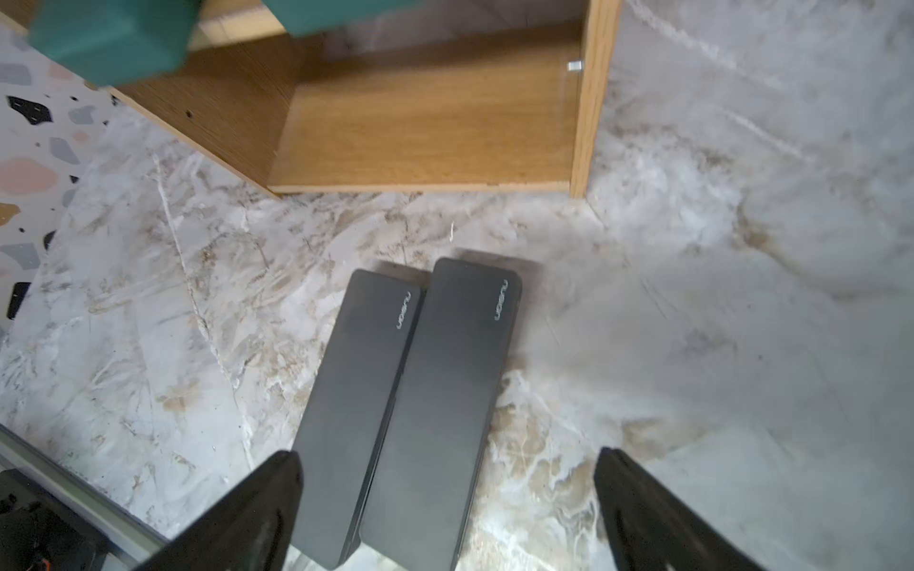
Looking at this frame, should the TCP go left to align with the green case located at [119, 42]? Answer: yes
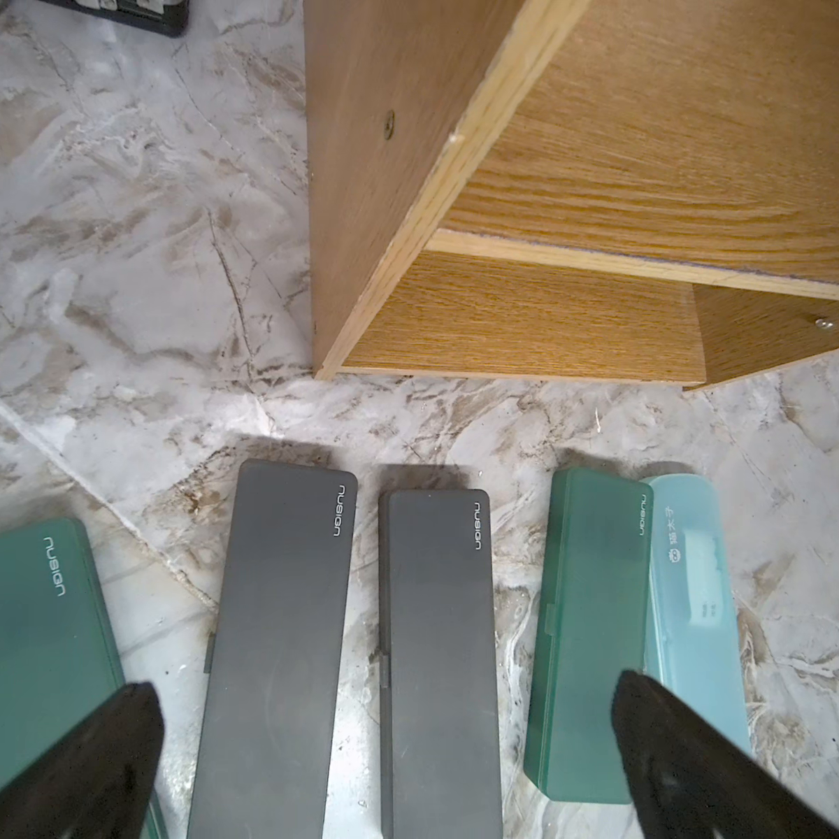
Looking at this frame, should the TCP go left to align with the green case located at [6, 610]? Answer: yes
